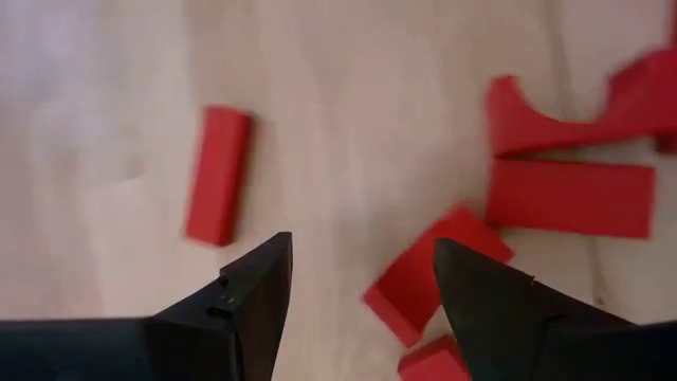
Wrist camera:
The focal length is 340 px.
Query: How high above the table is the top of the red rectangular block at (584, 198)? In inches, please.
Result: 0.7 inches
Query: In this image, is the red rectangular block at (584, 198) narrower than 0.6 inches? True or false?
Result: false
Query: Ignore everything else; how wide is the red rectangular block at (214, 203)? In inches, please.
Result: 1.0 inches
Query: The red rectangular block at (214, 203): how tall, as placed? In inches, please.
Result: 0.6 inches
